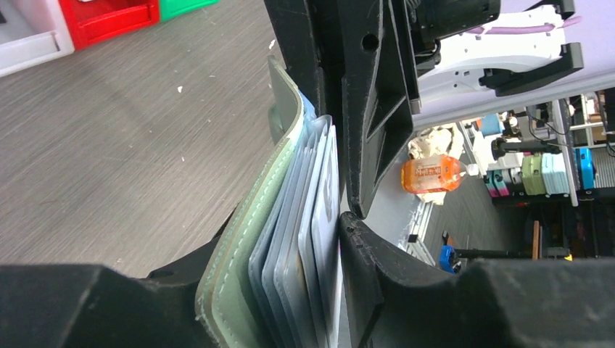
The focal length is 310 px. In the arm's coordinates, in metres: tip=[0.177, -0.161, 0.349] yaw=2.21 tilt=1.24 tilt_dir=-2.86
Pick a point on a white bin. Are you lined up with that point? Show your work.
White bin: at (35, 36)
Where the gripper would land if lowered straight down: (109, 231)
Error right in the image ≈ -0.102 m
Error up in the image ≈ 0.192 m
Image right, in the arm's axes = (cos(yaw), sin(yaw)) = (cos(2.21), sin(2.21)) = (-0.597, 0.803)
Image up, in the arm's axes = (-sin(yaw), cos(yaw)) = (-0.803, -0.597)
Move = error right · image right + error up · image up = -0.102 · (-0.597, 0.803) + 0.192 · (-0.803, -0.597) = (-0.093, -0.197) m
Target = tip + move = (0.177, -0.161) + (-0.093, -0.197) = (0.084, -0.358) m
Length of the move = √((-0.093)² + (-0.197)²) = 0.218 m
Lined up (within 0.02 m)? 0.218 ≥ 0.02, so no
